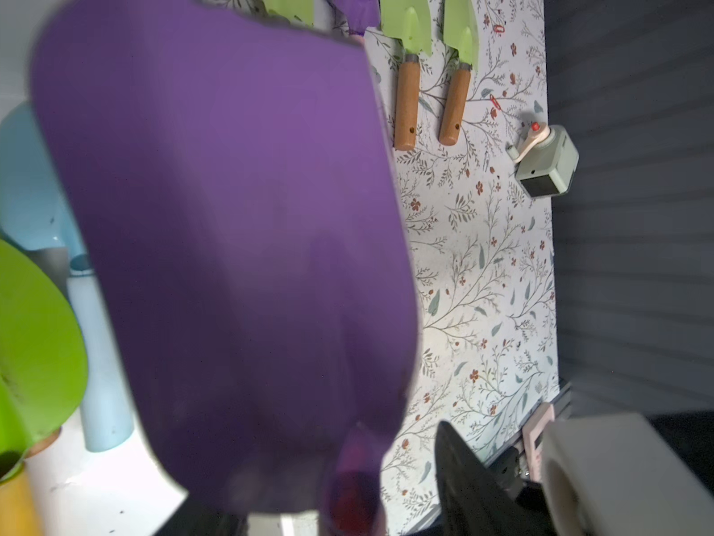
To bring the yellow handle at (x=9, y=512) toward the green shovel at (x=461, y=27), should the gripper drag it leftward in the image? no
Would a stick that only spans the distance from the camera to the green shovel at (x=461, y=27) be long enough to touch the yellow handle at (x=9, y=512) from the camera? yes
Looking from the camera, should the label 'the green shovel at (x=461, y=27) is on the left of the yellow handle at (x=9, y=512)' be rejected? yes
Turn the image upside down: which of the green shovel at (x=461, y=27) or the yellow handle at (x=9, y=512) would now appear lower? the green shovel
